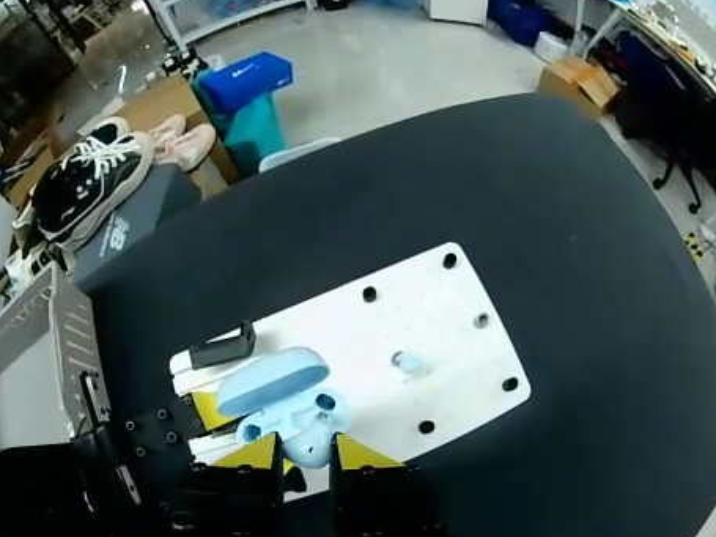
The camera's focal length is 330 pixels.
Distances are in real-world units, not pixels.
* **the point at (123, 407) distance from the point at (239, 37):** 290 cm.
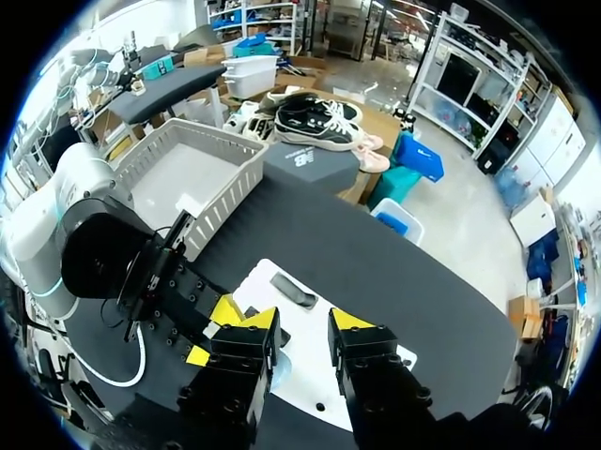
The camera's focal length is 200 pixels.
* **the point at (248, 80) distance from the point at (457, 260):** 211 cm.
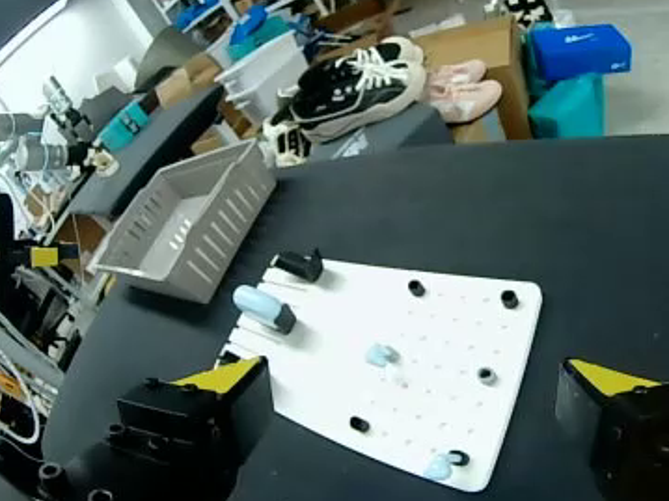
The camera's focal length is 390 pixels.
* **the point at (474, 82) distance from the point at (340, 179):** 61 cm.
